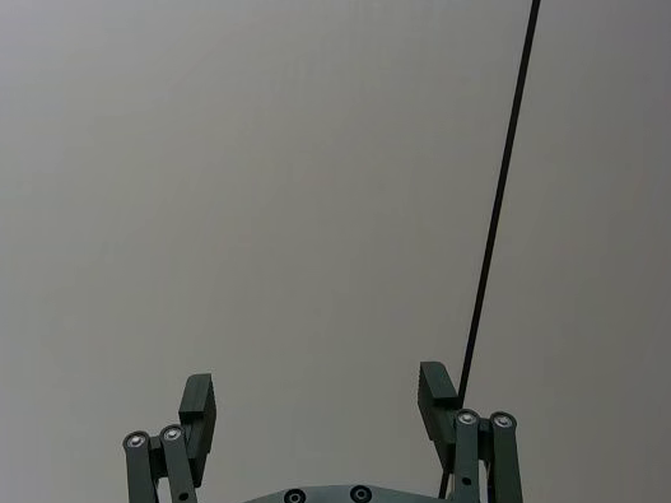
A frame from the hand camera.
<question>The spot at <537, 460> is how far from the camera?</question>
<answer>Roughly 33.5cm</answer>
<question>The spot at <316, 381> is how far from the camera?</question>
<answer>Roughly 32.7cm</answer>
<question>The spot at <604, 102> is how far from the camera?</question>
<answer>Roughly 29.1cm</answer>
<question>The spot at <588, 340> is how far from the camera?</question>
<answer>Roughly 31.7cm</answer>
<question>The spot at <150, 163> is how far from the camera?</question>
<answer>Roughly 33.9cm</answer>
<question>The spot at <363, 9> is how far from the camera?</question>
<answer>Roughly 29.3cm</answer>
